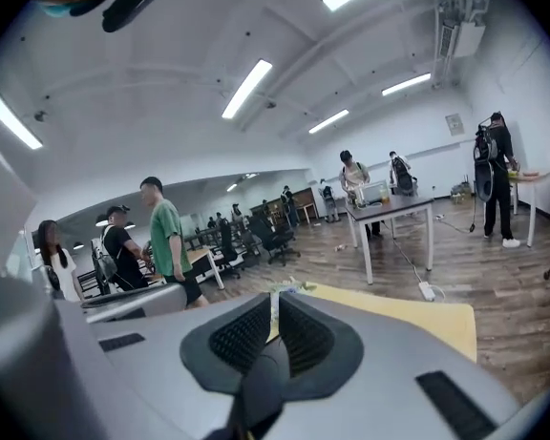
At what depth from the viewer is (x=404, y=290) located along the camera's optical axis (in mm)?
1027

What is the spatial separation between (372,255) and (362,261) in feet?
0.753

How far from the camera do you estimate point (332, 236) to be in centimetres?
324.0

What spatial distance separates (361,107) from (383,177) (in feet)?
7.100

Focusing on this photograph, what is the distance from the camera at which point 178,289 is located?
4.53 inches

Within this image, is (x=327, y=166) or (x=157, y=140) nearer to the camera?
(x=157, y=140)

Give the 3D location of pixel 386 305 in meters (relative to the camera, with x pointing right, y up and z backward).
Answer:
(0.323, -0.247, -0.320)

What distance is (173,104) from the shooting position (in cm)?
202.9

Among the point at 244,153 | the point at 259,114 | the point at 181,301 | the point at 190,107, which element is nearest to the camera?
the point at 181,301

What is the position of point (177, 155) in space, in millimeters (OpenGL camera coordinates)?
(-2083, 1397, -2619)

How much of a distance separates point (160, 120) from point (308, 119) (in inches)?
149.94

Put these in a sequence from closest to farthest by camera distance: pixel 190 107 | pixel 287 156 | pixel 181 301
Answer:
pixel 181 301 → pixel 190 107 → pixel 287 156

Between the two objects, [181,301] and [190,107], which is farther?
[190,107]

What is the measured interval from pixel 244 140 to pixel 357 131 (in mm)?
3456

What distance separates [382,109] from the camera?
10.003 ft

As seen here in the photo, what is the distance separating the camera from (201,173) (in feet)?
9.661

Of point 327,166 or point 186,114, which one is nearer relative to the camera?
point 186,114

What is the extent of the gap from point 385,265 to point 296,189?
172.39 inches

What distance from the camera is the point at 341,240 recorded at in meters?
2.772

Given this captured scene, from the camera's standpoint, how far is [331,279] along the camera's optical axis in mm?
1682

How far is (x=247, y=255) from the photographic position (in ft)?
9.745

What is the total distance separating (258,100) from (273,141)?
164.5cm

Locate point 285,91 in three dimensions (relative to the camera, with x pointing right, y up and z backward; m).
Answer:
(0.203, 2.640, -2.411)
